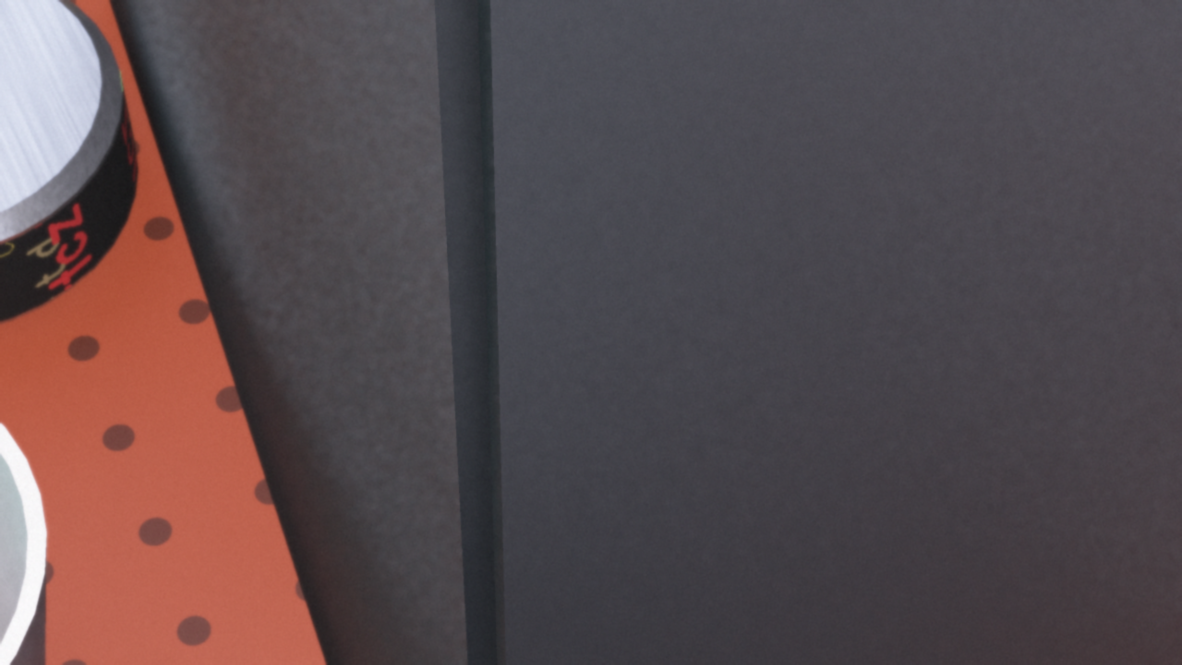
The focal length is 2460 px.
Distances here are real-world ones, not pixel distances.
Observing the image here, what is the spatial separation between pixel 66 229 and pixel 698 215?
334mm

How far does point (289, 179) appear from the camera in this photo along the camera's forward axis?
0.323 metres

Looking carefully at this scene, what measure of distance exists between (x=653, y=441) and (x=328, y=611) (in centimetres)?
21.7

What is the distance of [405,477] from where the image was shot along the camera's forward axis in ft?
0.948

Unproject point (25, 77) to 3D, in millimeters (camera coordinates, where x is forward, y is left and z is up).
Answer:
(539, 124, 56)

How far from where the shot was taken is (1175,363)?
10.78 inches

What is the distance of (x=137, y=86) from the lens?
584mm

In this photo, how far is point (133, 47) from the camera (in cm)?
55.9

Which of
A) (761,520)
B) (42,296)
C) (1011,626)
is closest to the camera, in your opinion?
(761,520)

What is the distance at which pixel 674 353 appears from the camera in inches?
9.32

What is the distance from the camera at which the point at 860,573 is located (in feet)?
0.946

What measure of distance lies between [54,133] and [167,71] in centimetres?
6.2

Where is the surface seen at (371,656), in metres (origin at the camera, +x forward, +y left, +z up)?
(0.393, 0.035, -0.052)

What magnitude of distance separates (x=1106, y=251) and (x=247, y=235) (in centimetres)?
19.0

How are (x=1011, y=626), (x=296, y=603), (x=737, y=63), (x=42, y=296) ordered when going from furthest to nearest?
(x=42, y=296)
(x=296, y=603)
(x=1011, y=626)
(x=737, y=63)

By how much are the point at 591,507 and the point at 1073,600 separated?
0.089 meters

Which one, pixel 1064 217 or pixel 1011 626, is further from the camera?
pixel 1011 626

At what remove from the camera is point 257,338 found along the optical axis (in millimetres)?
443

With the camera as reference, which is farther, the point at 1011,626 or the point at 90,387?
the point at 90,387

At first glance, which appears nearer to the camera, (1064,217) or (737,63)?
(737,63)

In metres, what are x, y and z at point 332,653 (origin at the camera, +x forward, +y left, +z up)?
(0.470, 0.049, -0.061)

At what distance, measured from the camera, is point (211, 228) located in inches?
18.78

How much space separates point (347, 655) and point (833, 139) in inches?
9.50
